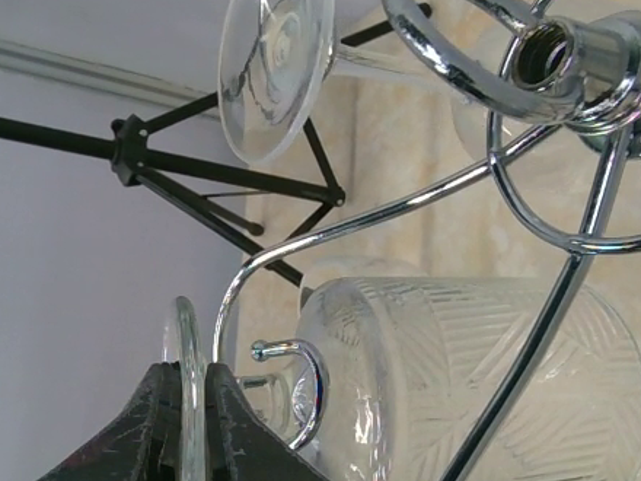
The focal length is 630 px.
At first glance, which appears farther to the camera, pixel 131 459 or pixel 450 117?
pixel 450 117

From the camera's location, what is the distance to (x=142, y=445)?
8.6cm

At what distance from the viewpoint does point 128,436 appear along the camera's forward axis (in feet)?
0.296

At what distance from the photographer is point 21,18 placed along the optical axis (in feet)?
2.436

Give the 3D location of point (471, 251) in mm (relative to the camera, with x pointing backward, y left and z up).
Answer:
(-573, -126, -11)

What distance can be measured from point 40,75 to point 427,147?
548mm

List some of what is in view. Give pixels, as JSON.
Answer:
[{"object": "hanging ribbed wine glass", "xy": [480, 391]}]

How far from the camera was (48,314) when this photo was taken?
0.806 meters

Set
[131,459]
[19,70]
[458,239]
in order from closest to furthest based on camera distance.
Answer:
1. [131,459]
2. [458,239]
3. [19,70]

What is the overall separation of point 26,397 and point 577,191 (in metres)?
0.678

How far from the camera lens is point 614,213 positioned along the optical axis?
18.65 inches

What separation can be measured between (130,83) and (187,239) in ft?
0.793

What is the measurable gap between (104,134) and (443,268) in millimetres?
544

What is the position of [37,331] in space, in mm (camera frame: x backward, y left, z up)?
(-794, 381, -122)

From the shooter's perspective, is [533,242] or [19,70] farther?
[19,70]

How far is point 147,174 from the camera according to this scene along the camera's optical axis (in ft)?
1.860

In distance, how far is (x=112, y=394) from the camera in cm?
84.1

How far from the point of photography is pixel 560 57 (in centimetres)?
10.6
